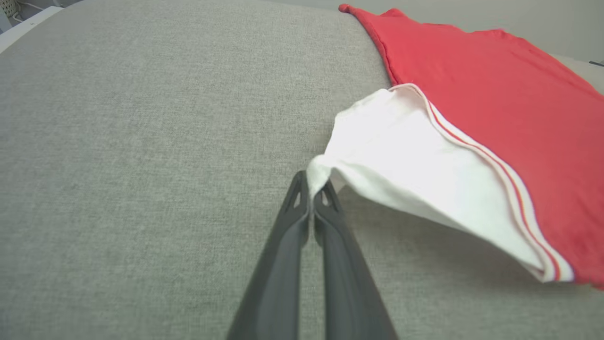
Operator: between pixel (281, 174) and pixel (240, 248) which is further from camera
Robot: pixel (281, 174)
Operator: between pixel (258, 187) and pixel (467, 91) which is further from camera
Robot: pixel (467, 91)
Operator: between pixel (423, 289) and pixel (547, 26) which is further from camera
Robot: pixel (547, 26)
Operator: From pixel (279, 25), how far is pixel (240, 248) (centimeters)?
Robot: 24.2 cm
Operator: What distance separates pixel (279, 25) from the camera (centimeters)?
Robot: 25.8 cm
